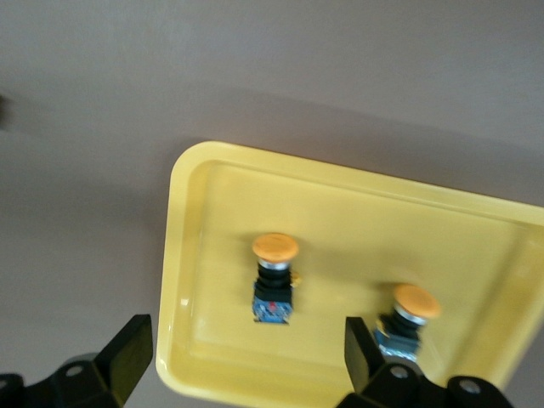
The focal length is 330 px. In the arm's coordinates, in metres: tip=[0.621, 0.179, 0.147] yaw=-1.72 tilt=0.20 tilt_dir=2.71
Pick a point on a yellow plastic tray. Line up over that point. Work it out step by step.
Yellow plastic tray: pixel (371, 231)
Going straight down, the gripper lands at: (268, 225)
Gap right in the image ≈ 0.091 m
Gap up in the image ≈ -0.006 m
Image right, in the arm's axes = (cos(yaw), sin(yaw)) = (cos(-1.72), sin(-1.72)) = (-0.149, -0.989)
Image up, in the arm's axes = (-sin(yaw), cos(yaw)) = (0.989, -0.149)
Move = gap right × image right + gap up × image up = 0.091 × (-0.149, -0.989) + (-0.006) × (0.989, -0.149) = (-0.019, -0.089) m
Target = tip + move = (0.621, 0.179) + (-0.019, -0.089) = (0.602, 0.090) m
Distance to move = √((-0.019)² + (-0.089)²) = 0.091 m
Lined up before the move (within 0.02 m)? 0.091 ≥ 0.02, so no
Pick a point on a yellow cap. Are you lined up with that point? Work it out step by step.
Yellow cap: pixel (274, 248)
Going straight down, the gripper lands at: (268, 225)
Gap right in the image ≈ 0.006 m
Gap up in the image ≈ -0.013 m
Image right, in the arm's axes = (cos(yaw), sin(yaw)) = (cos(-1.72), sin(-1.72)) = (-0.149, -0.989)
Image up, in the arm's axes = (-sin(yaw), cos(yaw)) = (0.989, -0.149)
Move = gap right × image right + gap up × image up = 0.006 × (-0.149, -0.989) + (-0.013) × (0.989, -0.149) = (-0.014, -0.004) m
Target = tip + move = (0.621, 0.179) + (-0.014, -0.004) = (0.607, 0.175) m
Distance to move = √((-0.014)² + (-0.004)²) = 0.015 m
Lined up (within 0.02 m)? 0.015 < 0.02, so yes
